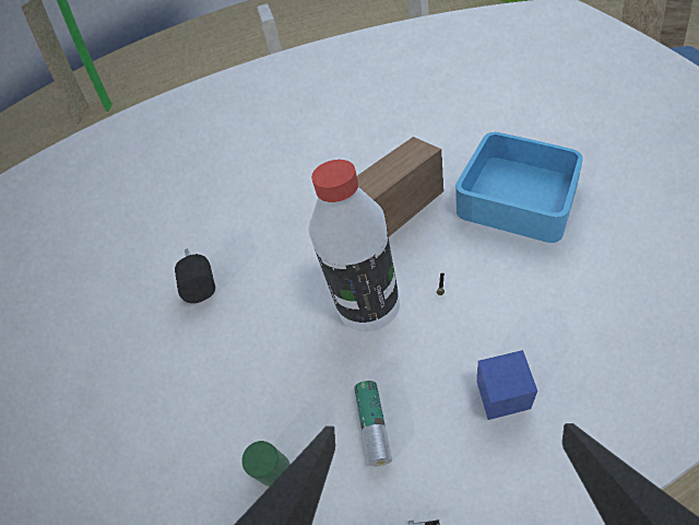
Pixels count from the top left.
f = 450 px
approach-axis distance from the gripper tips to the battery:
7.4 in.
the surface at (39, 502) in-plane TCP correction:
Left by 14.5 in, down by 7.5 in.
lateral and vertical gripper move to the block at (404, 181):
Left by 0.9 in, up by 4.1 in.
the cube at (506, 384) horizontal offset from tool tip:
Right by 2.1 in.
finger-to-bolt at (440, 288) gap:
11.4 in.
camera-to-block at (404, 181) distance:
17.2 in.
